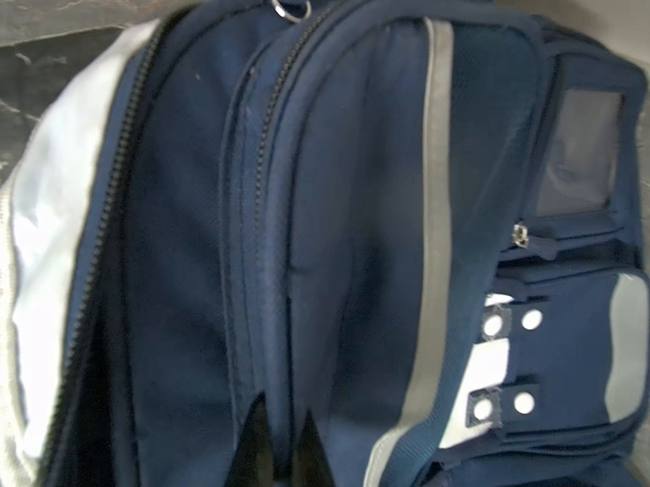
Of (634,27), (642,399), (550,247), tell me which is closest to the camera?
(550,247)

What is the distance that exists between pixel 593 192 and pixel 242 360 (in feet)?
0.807

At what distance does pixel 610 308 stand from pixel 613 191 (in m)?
0.071

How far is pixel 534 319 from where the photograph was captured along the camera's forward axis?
0.224 meters

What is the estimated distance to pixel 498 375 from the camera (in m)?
0.222

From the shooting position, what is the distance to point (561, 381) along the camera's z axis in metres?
0.237

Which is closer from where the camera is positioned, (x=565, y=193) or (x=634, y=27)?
(x=565, y=193)

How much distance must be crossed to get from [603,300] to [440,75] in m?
0.201

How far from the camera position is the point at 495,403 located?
22.3 cm

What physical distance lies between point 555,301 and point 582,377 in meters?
0.053

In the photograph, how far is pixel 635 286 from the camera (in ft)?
0.795

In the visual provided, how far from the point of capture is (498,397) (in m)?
0.223

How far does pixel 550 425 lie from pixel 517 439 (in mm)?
25

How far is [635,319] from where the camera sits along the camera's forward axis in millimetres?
243

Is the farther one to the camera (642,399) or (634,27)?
(634,27)

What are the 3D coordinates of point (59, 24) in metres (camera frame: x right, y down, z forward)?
(-0.316, -0.245, 0.344)

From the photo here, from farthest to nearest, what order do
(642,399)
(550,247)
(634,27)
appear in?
(634,27) → (642,399) → (550,247)

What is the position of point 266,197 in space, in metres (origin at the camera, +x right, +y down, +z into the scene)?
(-0.015, -0.010, 0.078)

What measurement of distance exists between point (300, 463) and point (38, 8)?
1.756 feet

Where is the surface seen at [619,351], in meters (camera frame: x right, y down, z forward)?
(0.186, 0.064, 0.244)

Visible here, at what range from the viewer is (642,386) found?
24.7cm

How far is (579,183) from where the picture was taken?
22.6 cm
